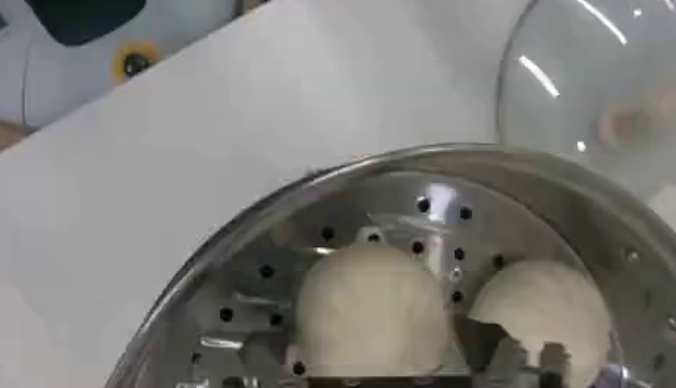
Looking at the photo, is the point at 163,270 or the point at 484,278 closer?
the point at 484,278

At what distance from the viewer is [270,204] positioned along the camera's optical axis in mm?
167

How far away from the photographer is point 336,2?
0.422 m

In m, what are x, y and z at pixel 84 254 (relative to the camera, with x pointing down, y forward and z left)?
(0.045, 0.362, 0.188)

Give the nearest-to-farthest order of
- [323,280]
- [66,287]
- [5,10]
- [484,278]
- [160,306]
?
1. [160,306]
2. [323,280]
3. [484,278]
4. [66,287]
5. [5,10]

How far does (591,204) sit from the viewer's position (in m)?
0.215

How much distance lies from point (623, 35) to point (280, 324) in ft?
1.477

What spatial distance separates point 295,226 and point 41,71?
78.0 centimetres

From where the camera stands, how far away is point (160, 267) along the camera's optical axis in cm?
37.2

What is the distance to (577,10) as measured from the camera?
0.468 metres

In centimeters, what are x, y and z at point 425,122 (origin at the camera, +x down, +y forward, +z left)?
(-6.3, 43.0, -7.8)

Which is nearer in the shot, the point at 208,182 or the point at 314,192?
the point at 314,192

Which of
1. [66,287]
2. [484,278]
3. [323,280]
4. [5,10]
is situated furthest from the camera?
[5,10]

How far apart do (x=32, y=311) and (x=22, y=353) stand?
0.101 feet

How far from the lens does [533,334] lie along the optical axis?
8.74 inches

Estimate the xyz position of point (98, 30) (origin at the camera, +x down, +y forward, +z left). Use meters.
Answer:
(-0.267, 0.820, 0.391)

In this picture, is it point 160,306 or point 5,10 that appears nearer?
point 160,306

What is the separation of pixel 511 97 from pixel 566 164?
0.889 ft

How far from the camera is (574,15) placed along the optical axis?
0.467m

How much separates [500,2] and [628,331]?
322mm

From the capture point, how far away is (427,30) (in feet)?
1.436

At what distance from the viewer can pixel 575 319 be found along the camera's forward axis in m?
0.224

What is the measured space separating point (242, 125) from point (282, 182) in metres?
0.055
